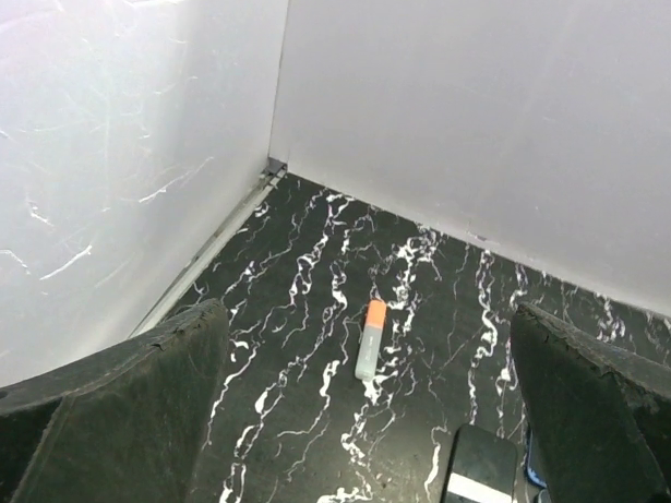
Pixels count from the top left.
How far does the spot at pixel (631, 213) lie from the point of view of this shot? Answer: ~0.708 meters
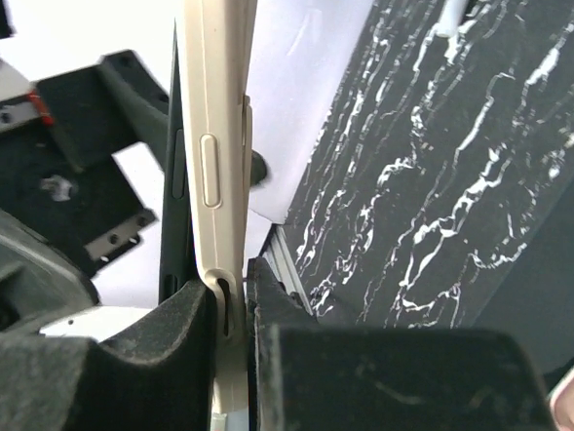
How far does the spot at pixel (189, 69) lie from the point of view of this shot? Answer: ~0.087 meters
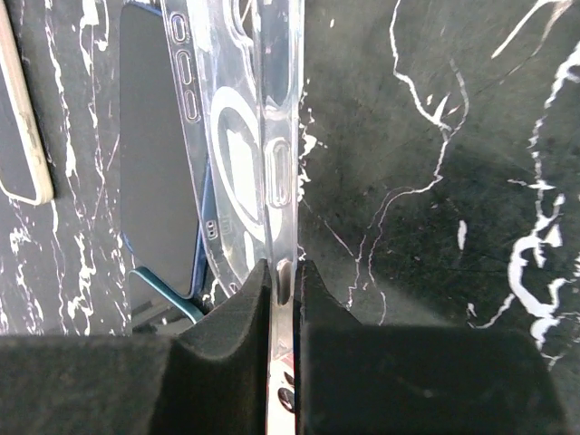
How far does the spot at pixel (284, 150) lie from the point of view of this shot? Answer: ~0.124 meters
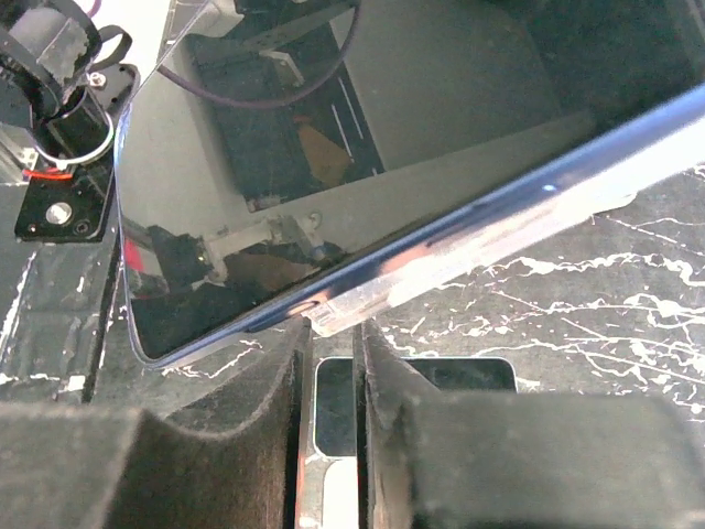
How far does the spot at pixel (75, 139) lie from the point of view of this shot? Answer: ~0.395 meters
